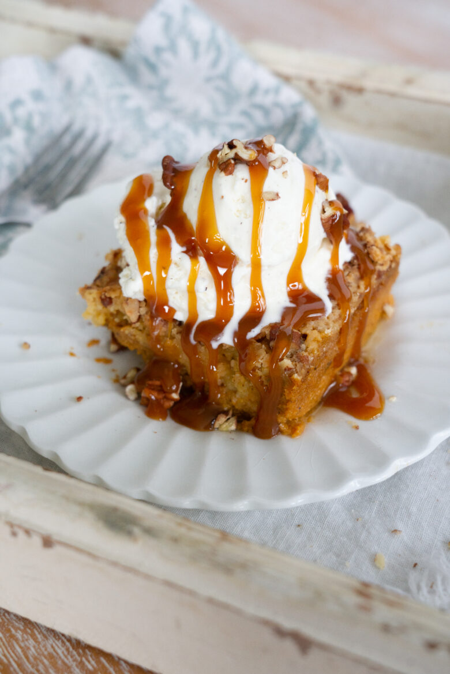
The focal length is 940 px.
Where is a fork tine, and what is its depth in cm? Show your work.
Pixel: (74, 172)
Edge pixels: (47, 203), (107, 140)
Size in the image = sqrt((107 - 47)**2 + (203 - 140)**2) = 87 px
Actual size ~ 3.2 cm
Distance = focal length * actual size / size in the image = 940 * 3.2 / 87 = 34.6 cm
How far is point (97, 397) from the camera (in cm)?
25.9
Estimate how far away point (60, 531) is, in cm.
20.4
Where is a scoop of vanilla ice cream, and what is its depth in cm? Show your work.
Pixel: (240, 242)
Edge pixels: (120, 274), (319, 222)
Size in the image = sqrt((319 - 120)**2 + (274 - 222)**2) = 206 px
Actual size ~ 5.6 cm
Distance = focal length * actual size / size in the image = 940 * 5.6 / 206 = 25.6 cm
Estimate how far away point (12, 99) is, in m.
0.358
